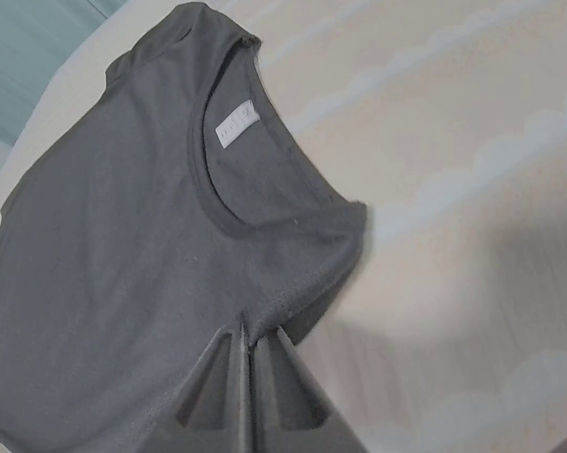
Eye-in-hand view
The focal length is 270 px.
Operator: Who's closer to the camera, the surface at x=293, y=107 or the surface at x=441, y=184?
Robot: the surface at x=441, y=184
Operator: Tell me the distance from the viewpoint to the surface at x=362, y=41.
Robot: about 15.0 cm
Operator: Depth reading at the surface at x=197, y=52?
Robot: about 21.9 cm
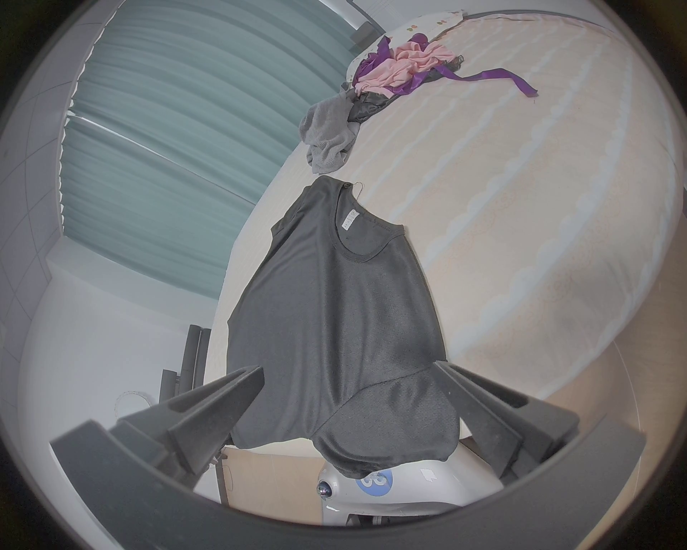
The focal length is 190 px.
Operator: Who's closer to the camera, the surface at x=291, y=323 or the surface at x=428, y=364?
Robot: the surface at x=428, y=364
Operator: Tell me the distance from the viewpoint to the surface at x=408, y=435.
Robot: about 11.8 cm
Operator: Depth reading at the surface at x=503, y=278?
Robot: about 11.1 cm
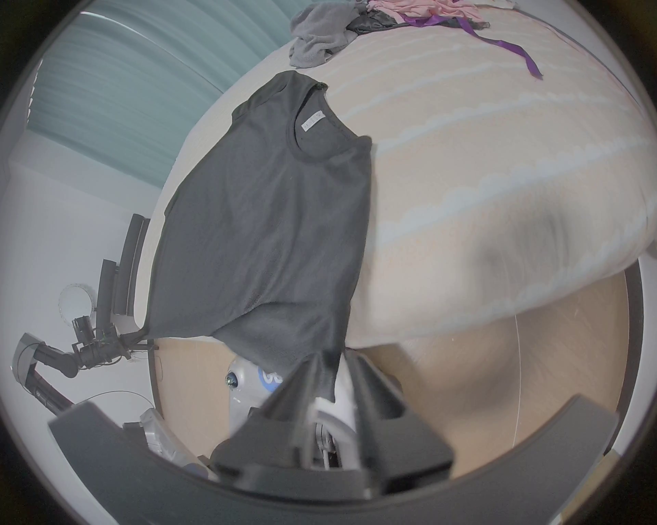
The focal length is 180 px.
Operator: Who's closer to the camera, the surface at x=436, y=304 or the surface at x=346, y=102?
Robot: the surface at x=436, y=304
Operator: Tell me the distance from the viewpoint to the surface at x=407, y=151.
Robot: about 12.1 cm
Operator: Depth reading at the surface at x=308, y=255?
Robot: about 16.3 cm
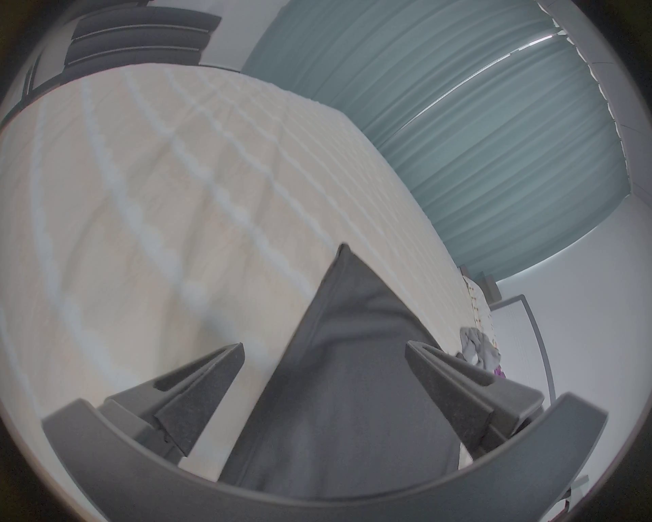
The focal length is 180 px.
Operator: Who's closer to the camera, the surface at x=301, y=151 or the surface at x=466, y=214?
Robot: the surface at x=301, y=151
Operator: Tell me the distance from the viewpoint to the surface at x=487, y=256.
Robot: about 137.1 cm
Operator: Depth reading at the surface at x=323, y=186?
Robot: about 28.1 cm
